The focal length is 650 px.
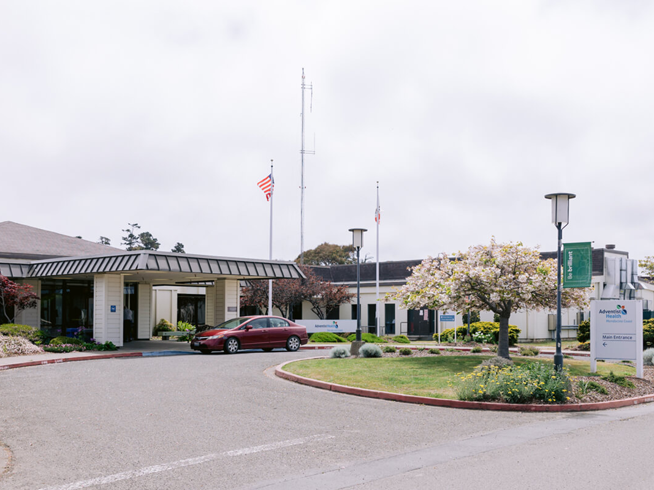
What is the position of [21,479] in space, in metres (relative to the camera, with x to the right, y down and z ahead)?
(-3.25, 2.50, 6.92)

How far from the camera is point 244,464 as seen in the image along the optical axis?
742 centimetres

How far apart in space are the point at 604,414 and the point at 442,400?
2.77 metres

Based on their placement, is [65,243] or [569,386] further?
[65,243]

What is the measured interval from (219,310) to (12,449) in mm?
19457

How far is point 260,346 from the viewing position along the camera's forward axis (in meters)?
22.7

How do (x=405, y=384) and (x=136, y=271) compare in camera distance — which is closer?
(x=405, y=384)

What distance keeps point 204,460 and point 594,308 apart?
38.3 feet

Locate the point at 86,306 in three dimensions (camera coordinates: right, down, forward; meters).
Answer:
(-10.40, 2.66, 28.05)

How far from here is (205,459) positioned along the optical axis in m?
7.66

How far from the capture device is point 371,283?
41.3 metres

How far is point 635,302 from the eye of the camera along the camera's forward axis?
15.6 meters

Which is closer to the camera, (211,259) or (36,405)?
(36,405)

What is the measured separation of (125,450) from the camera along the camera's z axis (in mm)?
8093

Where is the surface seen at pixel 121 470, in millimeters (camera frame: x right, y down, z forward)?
(-2266, 2485, 7177)

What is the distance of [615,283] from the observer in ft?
76.6

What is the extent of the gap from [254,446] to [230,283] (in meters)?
19.4

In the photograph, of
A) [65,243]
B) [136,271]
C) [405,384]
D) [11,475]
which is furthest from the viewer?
[65,243]

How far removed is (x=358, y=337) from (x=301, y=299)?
17269 millimetres

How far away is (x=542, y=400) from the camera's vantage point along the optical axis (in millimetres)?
11993

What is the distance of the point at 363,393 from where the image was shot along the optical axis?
13000 mm

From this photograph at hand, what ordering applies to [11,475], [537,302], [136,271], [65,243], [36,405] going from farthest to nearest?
[65,243] → [136,271] → [537,302] → [36,405] → [11,475]

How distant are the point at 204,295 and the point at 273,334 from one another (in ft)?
55.9
